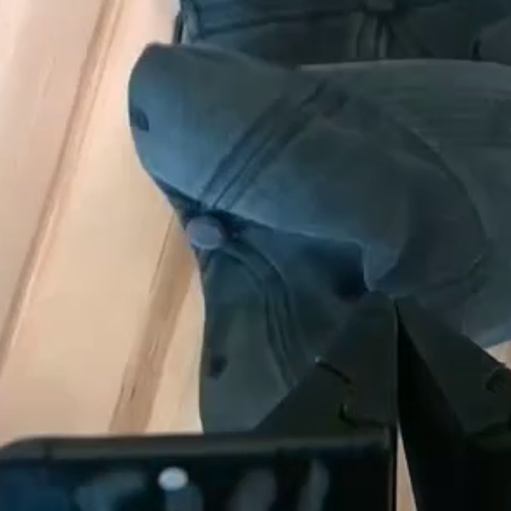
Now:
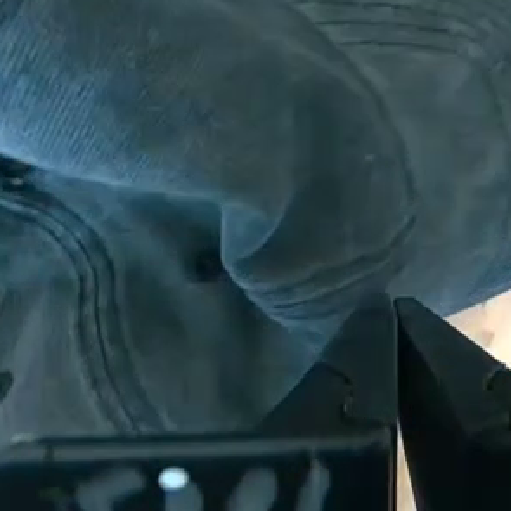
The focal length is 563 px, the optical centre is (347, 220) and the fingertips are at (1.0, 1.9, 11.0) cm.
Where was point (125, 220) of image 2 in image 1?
[297, 262]
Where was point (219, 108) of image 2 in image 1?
[360, 194]
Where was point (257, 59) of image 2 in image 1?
[382, 164]
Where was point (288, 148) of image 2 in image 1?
[403, 214]
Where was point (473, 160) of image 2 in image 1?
out of view
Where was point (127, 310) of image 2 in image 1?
[298, 319]
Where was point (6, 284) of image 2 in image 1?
[218, 304]
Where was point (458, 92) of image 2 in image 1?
out of view
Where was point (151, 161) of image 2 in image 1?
[320, 224]
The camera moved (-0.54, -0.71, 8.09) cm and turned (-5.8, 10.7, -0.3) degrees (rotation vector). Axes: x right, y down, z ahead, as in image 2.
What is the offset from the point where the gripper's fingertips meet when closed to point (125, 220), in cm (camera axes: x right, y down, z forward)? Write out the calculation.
In image 1: (297, 262)
Lens distortion: small
With the camera's turn undone = (297, 262) rotated by (5.8, -10.7, 0.3) degrees = (188, 205)
Disparity in x = 188 - 125 = 63 px
Pixels from centre = 188 - 347 = -159 px
Depth = (focal length × move right - pixels from centre × move ahead) / disparity = (563 × (-0.54) - (-159) × 8.09) / 63 = (-304.02 - (-1286.31)) / 63 = 982.29 / 63 = 15.6 cm
Right of the camera = (x - centre x) × depth / focal length = (125 - 347) × 15.6 / 563 = -6.2 cm
Down from the camera = (y - centre y) × depth / focal length = (220 - 220) × 15.6 / 563 = 0.0 cm
Offset = (right, down, depth) - fingertips = (-6.2, 0.0, 15.6) - (1.0, 1.9, 11.0) = (-7.2, -1.9, 4.6) cm
Would the fingertips close on that exact spot? no
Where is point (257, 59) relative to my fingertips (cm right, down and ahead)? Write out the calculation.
In image 1: (382, 164)
Lens distortion: small
With the camera's turn undone = (382, 164) rotated by (5.8, -10.7, 0.3) degrees = (277, 105)
Disparity in y = 105 - 59 = 46 px
Pixels from centre = 105 - 220 = -115 px
Depth = (focal length × move down - pixels from centre × move ahead) / disparity = (563 × (-0.71) - (-115) × 8.09) / 46 = (-399.73 - (-930.35)) / 46 = 530.62 / 46 = 11.5 cm
Right of the camera = (x - centre x) × depth / focal length = (257 - 347) × 11.5 / 563 = -1.8 cm
Down from the camera = (y - centre y) × depth / focal length = (59 - 220) × 11.5 / 563 = -3.3 cm
Offset = (right, down, depth) - fingertips = (-1.8, -3.3, 11.5) - (1.0, 1.9, 11.0) = (-2.8, -5.2, 0.5) cm
Would the fingertips close on that exact spot? no
